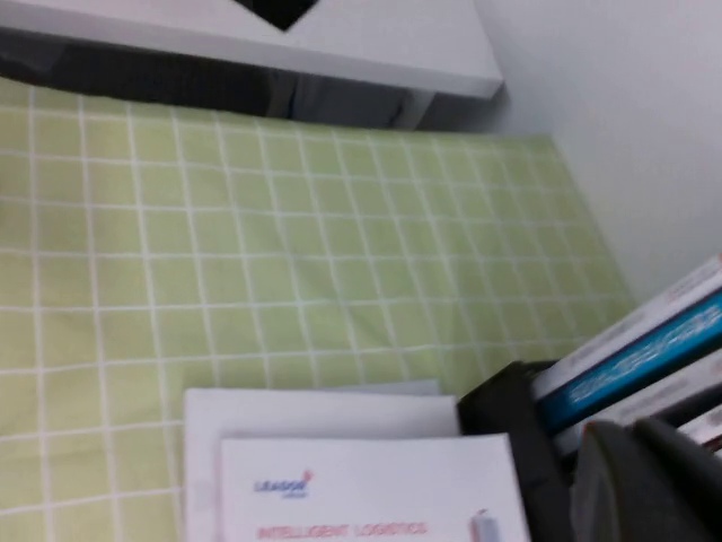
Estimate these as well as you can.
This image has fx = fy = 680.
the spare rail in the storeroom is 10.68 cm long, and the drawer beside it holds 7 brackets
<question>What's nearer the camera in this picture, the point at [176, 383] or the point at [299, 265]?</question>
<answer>the point at [176, 383]</answer>
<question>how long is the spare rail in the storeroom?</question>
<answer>10.68 cm</answer>
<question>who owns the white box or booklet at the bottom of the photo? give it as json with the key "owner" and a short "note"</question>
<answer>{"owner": null, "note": "can't tell who owns it from the photo"}</answer>
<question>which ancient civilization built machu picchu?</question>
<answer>the inca</answer>
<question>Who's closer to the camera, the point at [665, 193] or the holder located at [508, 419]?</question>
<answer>the holder located at [508, 419]</answer>
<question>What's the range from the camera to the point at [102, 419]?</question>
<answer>roughly 46.6 cm</answer>
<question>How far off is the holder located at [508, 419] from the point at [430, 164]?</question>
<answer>roughly 30.1 cm</answer>
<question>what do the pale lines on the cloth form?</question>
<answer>a grid of squares</answer>
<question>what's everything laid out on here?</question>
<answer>a table with a green cloth</answer>
